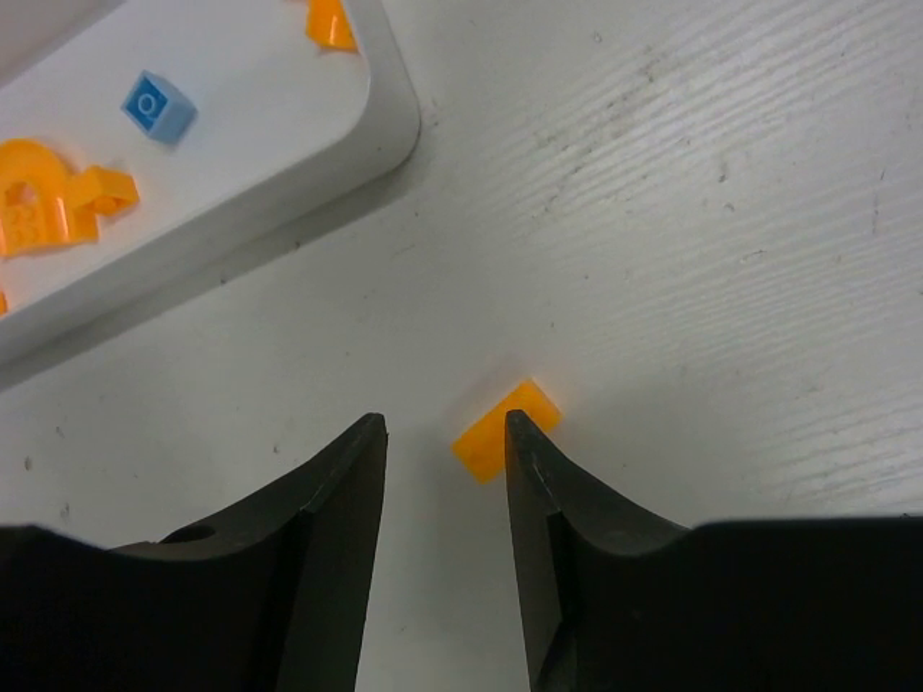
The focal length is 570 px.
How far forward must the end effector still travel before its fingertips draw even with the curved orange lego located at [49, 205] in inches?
3.7 in
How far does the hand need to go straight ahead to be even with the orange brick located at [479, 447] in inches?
0.3 in
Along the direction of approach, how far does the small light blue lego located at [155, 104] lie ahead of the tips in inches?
4.0 in
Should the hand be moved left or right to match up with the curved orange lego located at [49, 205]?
Left
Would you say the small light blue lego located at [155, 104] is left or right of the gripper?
Left
